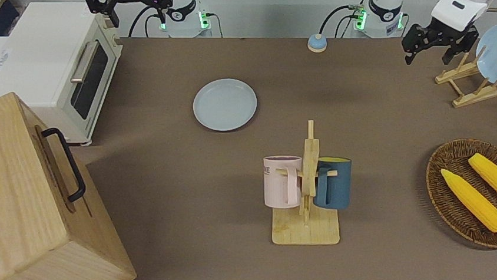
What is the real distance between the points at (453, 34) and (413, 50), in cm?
8.9
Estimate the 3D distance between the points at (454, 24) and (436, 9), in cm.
4.1
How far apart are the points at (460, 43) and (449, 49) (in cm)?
2.5
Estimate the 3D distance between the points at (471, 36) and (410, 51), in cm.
12.7
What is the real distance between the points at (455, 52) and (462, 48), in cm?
1.7
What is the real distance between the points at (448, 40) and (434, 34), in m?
0.039
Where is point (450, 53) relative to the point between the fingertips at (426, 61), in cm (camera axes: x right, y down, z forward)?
4.6, -1.6, -2.1
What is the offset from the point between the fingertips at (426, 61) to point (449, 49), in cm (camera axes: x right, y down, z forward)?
4.6, -2.6, -1.8
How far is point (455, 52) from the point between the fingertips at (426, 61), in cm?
6.4
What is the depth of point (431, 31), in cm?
73.7
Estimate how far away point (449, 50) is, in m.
0.813
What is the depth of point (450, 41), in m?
0.752
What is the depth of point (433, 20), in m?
0.729
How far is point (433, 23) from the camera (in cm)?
72.8
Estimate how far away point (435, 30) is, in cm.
73.5
